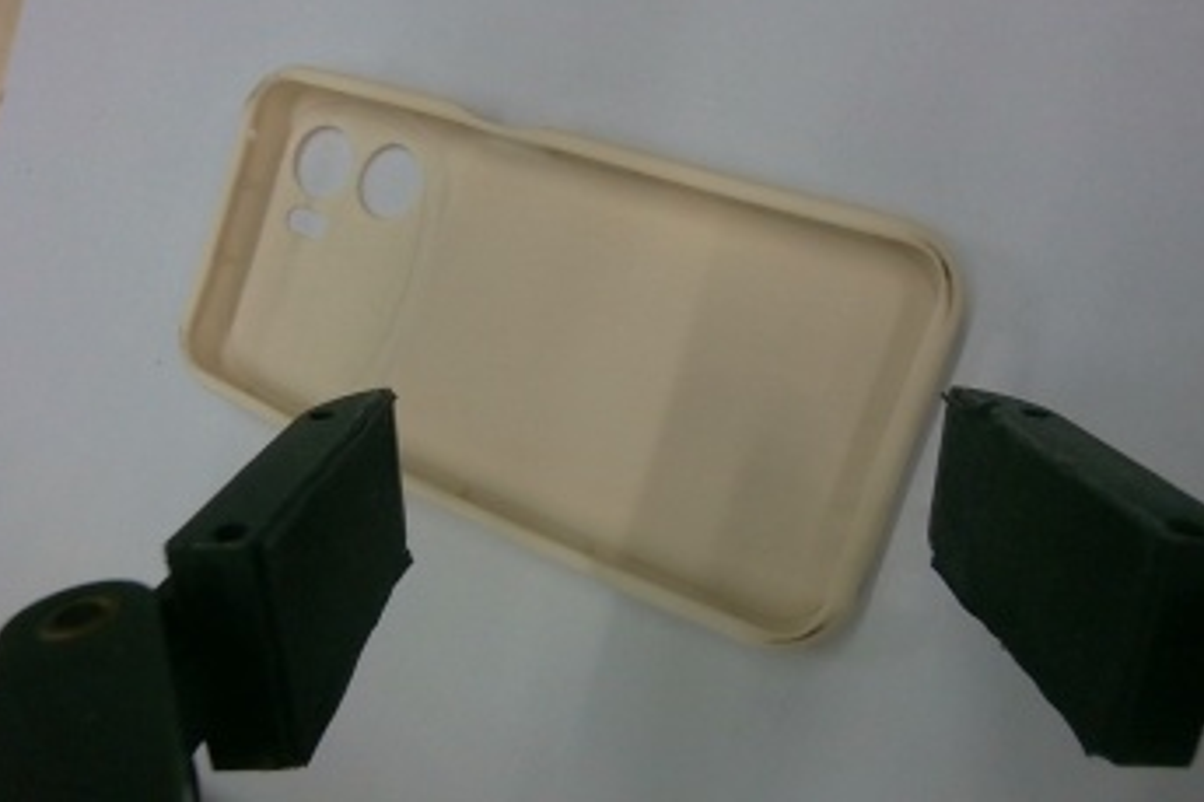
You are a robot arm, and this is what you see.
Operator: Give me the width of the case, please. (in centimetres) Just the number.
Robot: 8.4
